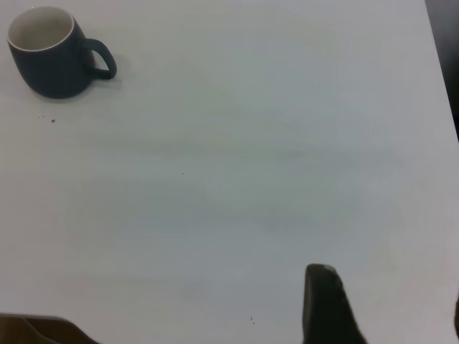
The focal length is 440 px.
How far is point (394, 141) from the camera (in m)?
0.553
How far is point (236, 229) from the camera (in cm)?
50.0
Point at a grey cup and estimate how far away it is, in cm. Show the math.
Location: (51, 51)
Opposite edges: (18, 68), (85, 36)
Apparent size = sqrt((85 - 18)**2 + (68 - 36)**2) = 74 px
True size ~ 9.3 cm
Distance from the camera = focal length * true size / apparent size = 440 * 9.3 / 74 = 55.3 cm
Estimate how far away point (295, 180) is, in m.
0.528
